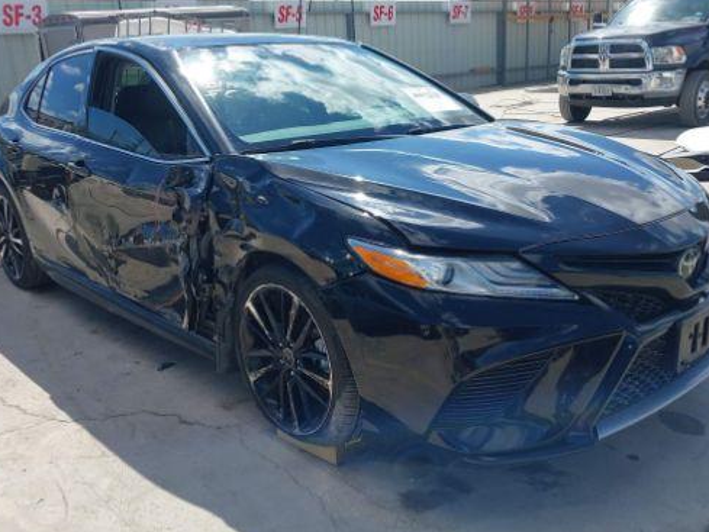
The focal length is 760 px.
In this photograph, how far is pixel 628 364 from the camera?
235 cm

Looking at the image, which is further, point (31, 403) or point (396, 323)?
point (31, 403)

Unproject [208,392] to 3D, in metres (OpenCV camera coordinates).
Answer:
(-0.69, 0.59, 3.54)

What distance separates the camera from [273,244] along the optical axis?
272 cm

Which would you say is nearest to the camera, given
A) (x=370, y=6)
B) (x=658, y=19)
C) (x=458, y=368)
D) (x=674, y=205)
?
(x=458, y=368)

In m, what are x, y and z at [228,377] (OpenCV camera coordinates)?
(-0.62, 0.54, 3.68)

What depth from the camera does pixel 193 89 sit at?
326cm

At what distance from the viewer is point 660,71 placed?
1088cm

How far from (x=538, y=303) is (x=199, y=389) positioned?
1879 mm

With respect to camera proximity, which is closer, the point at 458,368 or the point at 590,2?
the point at 458,368

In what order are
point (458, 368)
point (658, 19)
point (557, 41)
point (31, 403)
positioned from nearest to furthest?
point (458, 368) < point (31, 403) < point (658, 19) < point (557, 41)

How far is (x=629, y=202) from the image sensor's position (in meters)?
2.69

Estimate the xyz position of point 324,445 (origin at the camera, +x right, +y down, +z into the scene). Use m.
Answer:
(-0.11, 0.66, 2.78)

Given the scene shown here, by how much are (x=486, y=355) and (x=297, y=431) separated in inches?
38.3

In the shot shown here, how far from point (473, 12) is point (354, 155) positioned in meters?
19.1

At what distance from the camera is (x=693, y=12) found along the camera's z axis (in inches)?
449

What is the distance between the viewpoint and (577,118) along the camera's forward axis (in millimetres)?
12685

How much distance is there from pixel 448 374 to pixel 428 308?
21cm

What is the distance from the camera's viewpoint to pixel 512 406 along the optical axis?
7.61 feet

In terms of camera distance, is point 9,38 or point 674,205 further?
point 9,38

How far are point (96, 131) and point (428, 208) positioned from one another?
6.78ft

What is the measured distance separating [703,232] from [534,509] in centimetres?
117

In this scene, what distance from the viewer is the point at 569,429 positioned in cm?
233
